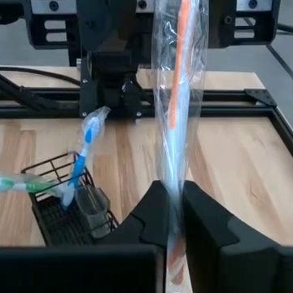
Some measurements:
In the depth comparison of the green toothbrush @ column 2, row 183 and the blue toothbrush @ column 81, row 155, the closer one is the green toothbrush.
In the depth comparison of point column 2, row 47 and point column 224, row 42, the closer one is point column 224, row 42.
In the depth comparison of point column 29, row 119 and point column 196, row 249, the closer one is point column 196, row 249.
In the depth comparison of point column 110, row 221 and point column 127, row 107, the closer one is point column 110, row 221.
